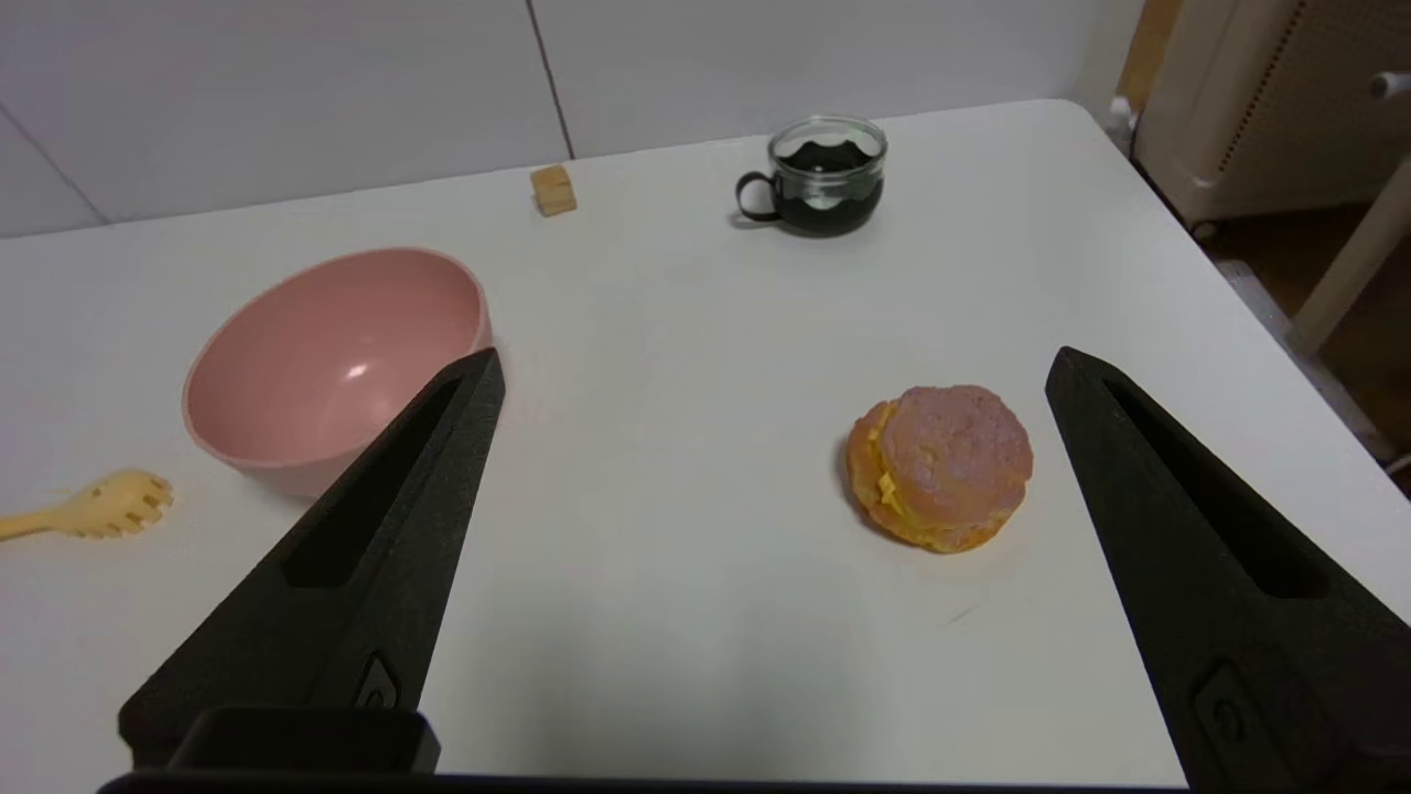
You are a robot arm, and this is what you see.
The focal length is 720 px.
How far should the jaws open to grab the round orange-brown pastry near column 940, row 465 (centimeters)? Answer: Approx. 7.8cm
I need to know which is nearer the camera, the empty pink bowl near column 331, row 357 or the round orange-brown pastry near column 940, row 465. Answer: The round orange-brown pastry
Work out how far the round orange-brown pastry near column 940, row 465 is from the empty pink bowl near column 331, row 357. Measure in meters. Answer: Approx. 0.343m
